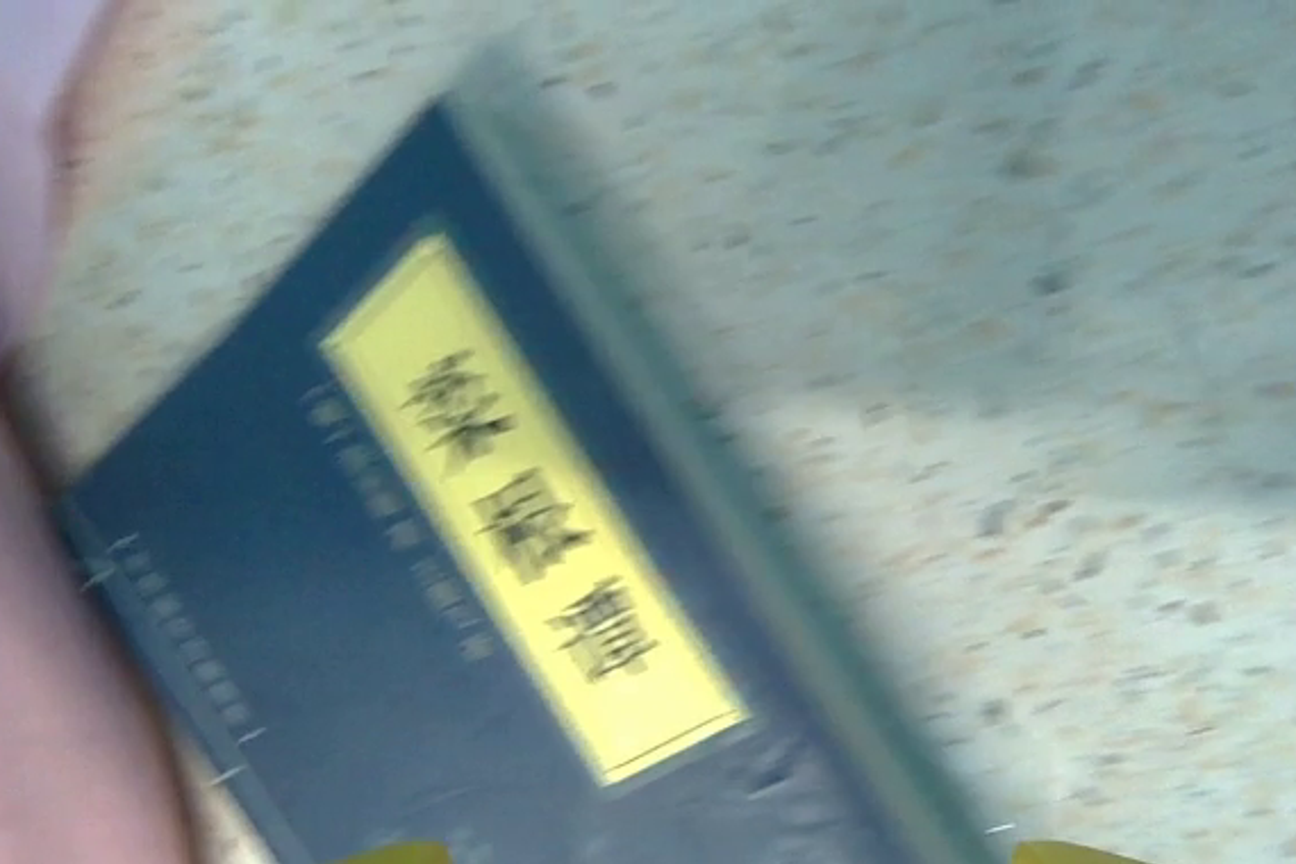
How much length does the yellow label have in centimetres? 9.3
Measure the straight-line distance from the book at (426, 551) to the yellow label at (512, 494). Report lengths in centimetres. 2.2
